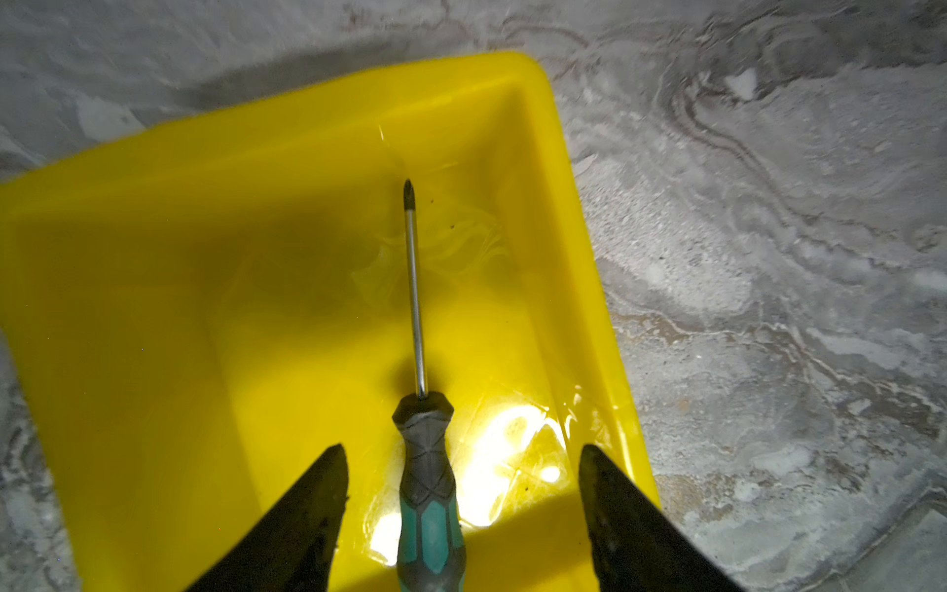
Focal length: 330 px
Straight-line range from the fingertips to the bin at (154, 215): 145 millimetres.
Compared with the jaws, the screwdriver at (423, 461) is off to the left.
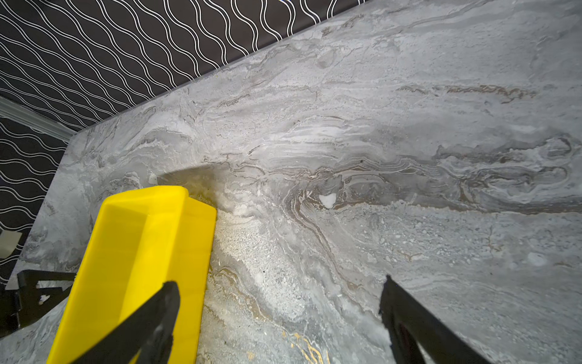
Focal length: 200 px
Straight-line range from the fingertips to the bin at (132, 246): 362 millimetres.
